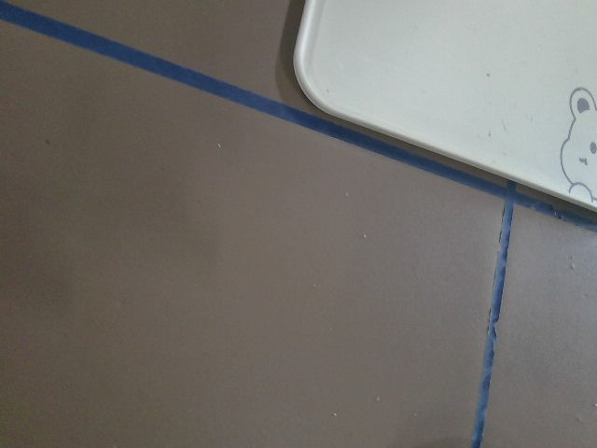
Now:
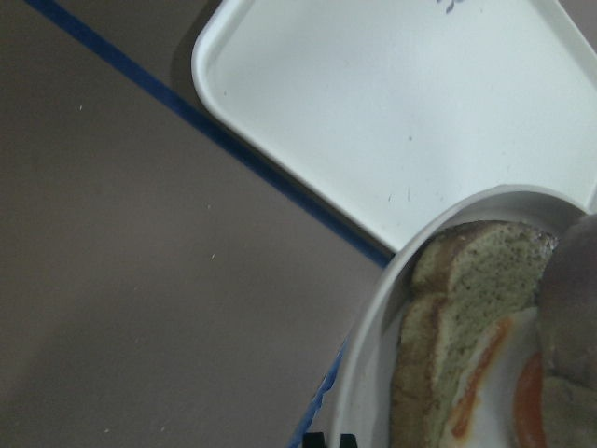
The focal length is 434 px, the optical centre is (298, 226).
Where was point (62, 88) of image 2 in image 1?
[199, 134]
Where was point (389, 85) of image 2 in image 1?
[454, 31]
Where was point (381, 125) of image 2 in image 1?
[459, 70]
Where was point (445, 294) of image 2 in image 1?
out of view
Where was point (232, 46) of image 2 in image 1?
[318, 45]
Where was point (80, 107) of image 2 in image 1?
[219, 146]
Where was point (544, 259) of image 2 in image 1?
out of view
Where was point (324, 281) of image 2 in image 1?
[461, 229]
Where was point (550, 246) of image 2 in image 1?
out of view
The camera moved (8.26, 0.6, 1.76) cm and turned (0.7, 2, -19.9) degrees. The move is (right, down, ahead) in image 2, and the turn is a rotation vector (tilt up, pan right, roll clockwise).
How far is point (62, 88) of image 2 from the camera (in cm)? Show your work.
In image 1: (199, 134)
Lens distortion: small
With the camera's turn undone = (199, 134) rotated by (-0.7, -2, 19.9) degrees = (220, 108)
Shift in x = 220 - 62 = 158 px
Pixels from centre = 220 - 298 = -78 px
Depth = (focal length * move right - pixels from centre * move ahead) / shift = (434 * 8.26 - (-78) * 1.76) / 158 = (3584.84 - (-137.28)) / 158 = 3722.12 / 158 = 23.6 cm
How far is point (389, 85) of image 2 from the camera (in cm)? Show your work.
In image 1: (454, 31)
Lens distortion: small
With the camera's turn undone = (454, 31) rotated by (-0.7, -2, 19.9) degrees = (491, 101)
Shift in x = 491 - 389 = 102 px
Pixels from centre = 491 - 298 = 193 px
Depth = (focal length * move right - pixels from centre * move ahead) / shift = (434 * 8.26 - 193 * 1.76) / 102 = (3584.84 - 339.68) / 102 = 3245.16 / 102 = 31.8 cm
